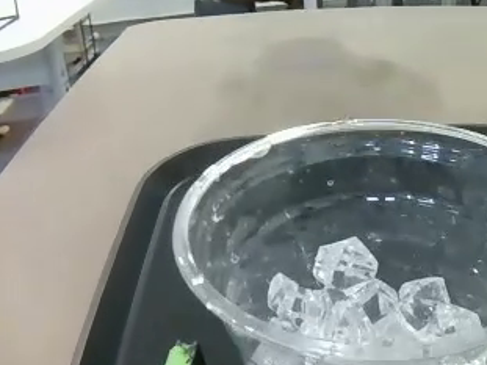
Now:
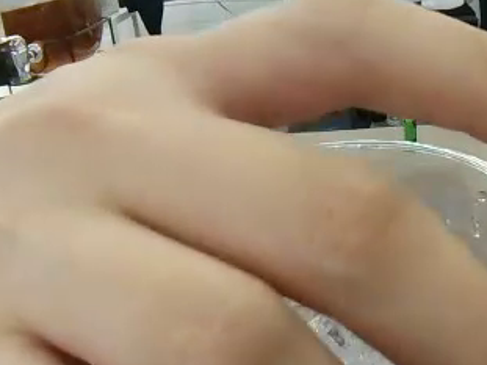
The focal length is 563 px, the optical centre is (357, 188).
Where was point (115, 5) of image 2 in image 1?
out of view
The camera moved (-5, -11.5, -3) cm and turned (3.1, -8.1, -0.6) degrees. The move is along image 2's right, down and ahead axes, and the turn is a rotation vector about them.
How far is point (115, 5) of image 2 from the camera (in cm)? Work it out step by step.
In image 1: out of view, so can't triangulate
Estimated depth ≈ 298.4 cm
